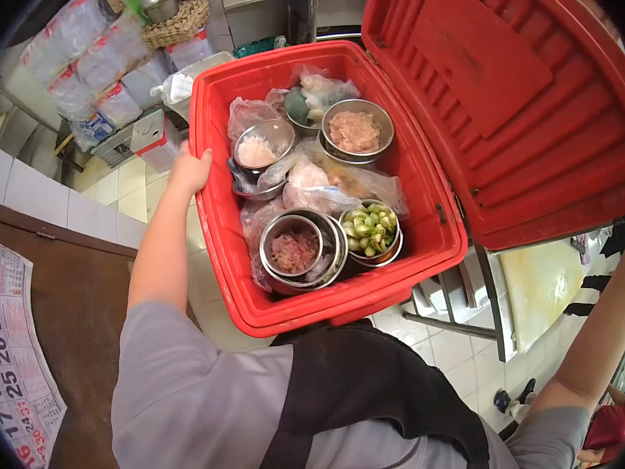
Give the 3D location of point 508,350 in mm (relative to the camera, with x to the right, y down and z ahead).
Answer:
(524, 305, 422)

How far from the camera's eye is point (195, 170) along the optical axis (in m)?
0.39

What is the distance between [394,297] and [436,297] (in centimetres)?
74.2

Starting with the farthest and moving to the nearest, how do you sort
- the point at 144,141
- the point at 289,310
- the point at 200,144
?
the point at 144,141 > the point at 200,144 > the point at 289,310

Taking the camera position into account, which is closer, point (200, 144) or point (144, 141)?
point (200, 144)

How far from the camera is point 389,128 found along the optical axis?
535 mm

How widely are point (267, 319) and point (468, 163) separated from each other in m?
0.49

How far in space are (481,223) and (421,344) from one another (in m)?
1.13

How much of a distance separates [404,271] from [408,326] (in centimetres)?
104.6

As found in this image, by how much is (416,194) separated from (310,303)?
0.34 m

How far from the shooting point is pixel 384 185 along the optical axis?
18.72 inches

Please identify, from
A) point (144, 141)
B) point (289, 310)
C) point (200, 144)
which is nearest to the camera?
point (289, 310)

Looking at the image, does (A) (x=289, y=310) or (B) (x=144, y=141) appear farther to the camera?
(B) (x=144, y=141)

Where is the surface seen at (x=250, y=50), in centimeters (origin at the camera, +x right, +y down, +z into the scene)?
(-36.1, -105.8, 104.6)

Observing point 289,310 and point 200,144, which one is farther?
point 200,144

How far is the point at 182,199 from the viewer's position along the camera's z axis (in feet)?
1.15

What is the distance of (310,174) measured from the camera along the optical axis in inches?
21.80

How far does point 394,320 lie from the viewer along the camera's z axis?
49.13 inches

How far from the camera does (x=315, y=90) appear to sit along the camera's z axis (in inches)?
22.64

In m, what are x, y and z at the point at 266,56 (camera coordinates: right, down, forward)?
(-0.120, -0.463, 0.489)

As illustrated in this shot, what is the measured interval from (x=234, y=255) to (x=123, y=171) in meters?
1.56

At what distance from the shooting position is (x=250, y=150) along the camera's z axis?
626 mm

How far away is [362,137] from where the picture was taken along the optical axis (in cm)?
54.0
